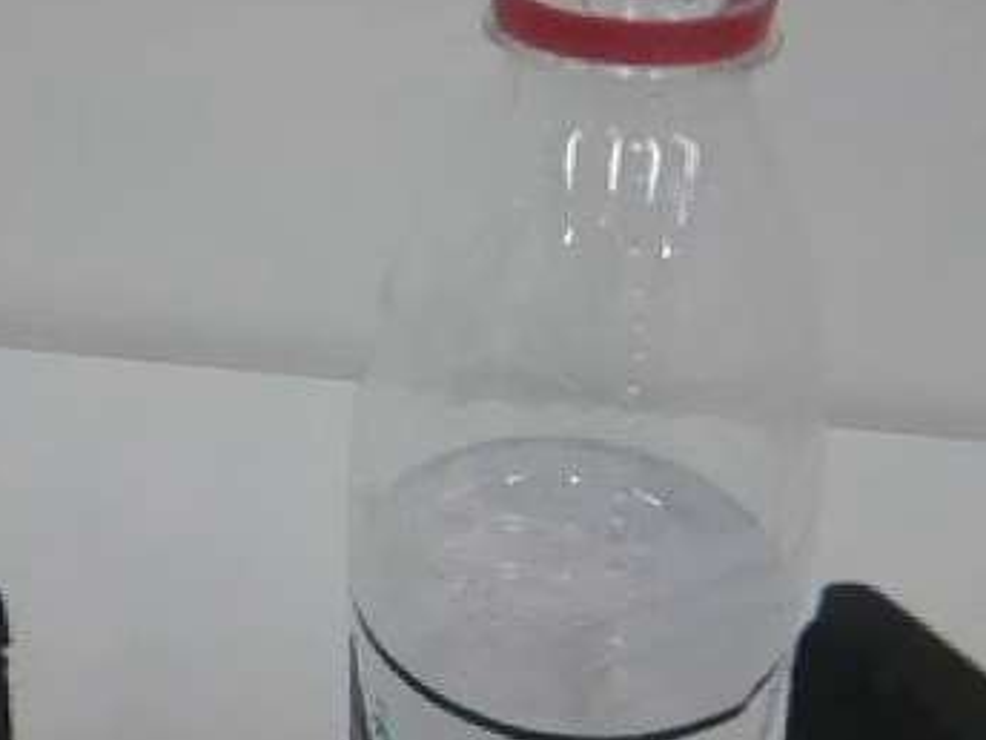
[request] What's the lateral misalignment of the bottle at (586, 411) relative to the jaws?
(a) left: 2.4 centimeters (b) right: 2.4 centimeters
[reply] (b)
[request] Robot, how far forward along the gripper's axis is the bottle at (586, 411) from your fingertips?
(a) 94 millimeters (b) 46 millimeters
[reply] (b)
